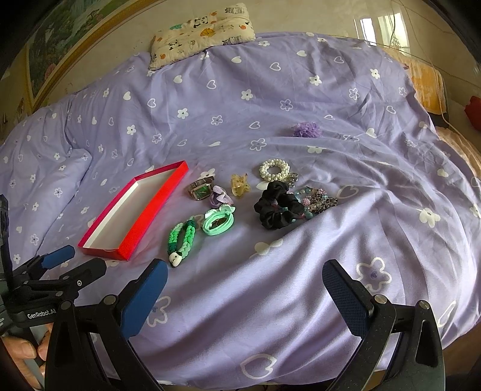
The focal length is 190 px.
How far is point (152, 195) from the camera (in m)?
0.407
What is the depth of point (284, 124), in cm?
50.5
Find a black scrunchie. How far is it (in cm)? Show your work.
Pixel: (273, 219)
Edges: (259, 218), (292, 194)
Size in the image = √((292 − 259)² + (218 − 194)²) = 41 px
Real size ≈ 5.3 cm
Depth = focal length × real size / size in the image = 190 × 5.3 / 41 = 24.6 cm
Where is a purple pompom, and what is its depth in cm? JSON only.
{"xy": [304, 129], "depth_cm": 41.5}
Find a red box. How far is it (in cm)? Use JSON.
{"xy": [114, 235], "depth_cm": 32.9}
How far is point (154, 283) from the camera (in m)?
0.087
